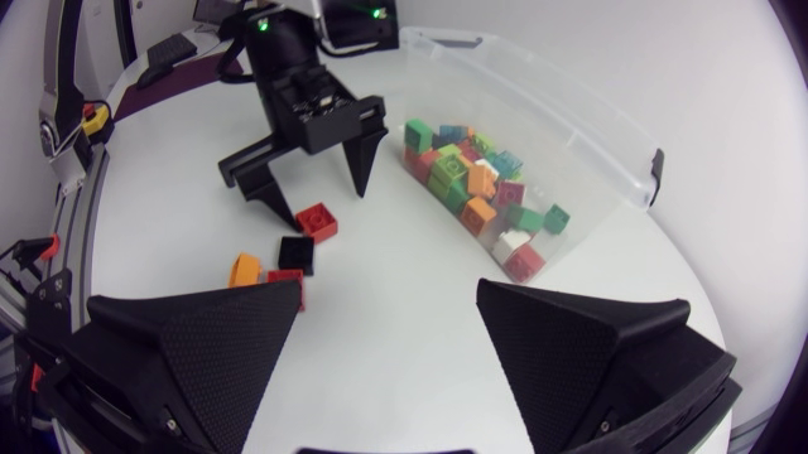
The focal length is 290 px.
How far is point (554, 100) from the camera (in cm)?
30.3
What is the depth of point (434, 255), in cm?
29.6
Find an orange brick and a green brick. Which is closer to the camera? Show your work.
Orange brick: pixel (477, 215), depth ≈ 29.6 cm
Green brick: pixel (525, 220), depth ≈ 23.9 cm
Comparison: 23.9 < 29.6
Closer: green brick
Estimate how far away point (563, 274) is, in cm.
30.1
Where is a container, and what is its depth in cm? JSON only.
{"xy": [514, 111], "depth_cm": 19.2}
